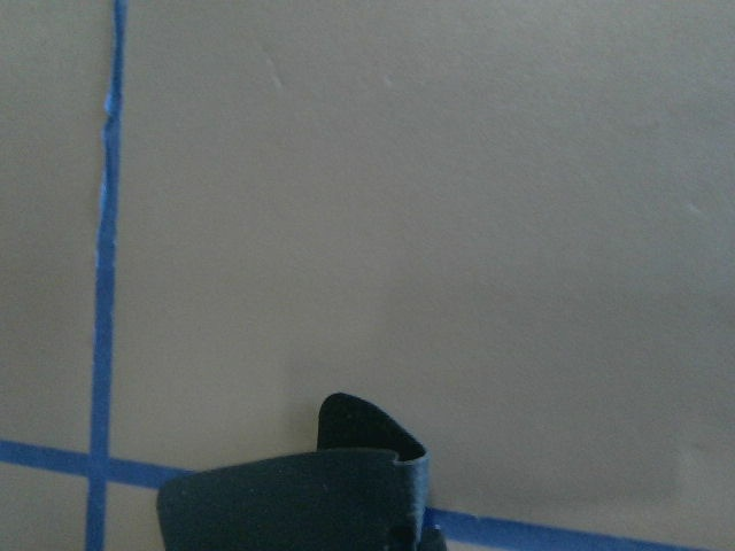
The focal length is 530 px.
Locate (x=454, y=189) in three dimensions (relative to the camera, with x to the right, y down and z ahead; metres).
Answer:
(0.030, -0.029, 0.185)

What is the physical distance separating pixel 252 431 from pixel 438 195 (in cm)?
11.3

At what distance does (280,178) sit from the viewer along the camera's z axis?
0.203 m

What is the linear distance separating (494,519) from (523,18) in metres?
0.170

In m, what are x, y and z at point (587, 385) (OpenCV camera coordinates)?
(0.071, 0.036, 0.172)

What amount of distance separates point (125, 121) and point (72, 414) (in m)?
0.127

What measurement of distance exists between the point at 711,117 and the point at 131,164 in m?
0.213

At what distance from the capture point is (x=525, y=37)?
180mm

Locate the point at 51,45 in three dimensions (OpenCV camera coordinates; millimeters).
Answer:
(-142, -102, 236)

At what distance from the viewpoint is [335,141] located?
0.197m

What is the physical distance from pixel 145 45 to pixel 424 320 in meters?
0.162

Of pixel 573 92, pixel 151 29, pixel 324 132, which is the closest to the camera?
pixel 573 92

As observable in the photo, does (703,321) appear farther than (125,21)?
No

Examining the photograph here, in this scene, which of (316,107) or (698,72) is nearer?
(698,72)

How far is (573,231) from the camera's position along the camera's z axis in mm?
174

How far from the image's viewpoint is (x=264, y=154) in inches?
8.06

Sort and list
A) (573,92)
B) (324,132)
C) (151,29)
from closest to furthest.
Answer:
(573,92)
(324,132)
(151,29)

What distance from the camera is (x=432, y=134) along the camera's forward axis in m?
0.187

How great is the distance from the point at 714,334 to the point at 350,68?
5.95 inches

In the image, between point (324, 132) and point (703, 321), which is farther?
point (324, 132)

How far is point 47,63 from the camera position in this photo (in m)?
0.236

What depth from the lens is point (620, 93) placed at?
0.172 meters

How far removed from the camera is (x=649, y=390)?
0.167 meters
